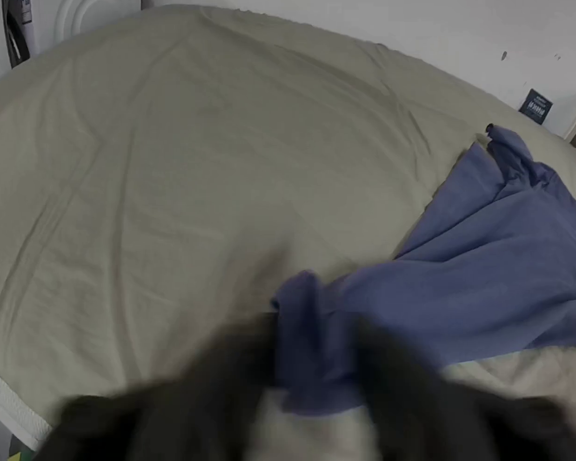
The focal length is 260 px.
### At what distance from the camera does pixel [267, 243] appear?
0.198 metres.

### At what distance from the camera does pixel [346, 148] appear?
0.279 metres.

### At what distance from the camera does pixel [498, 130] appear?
0.330 metres.

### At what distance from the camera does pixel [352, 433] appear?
0.121 metres.

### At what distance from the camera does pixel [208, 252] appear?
0.186 metres.

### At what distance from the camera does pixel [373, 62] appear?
0.541 metres.

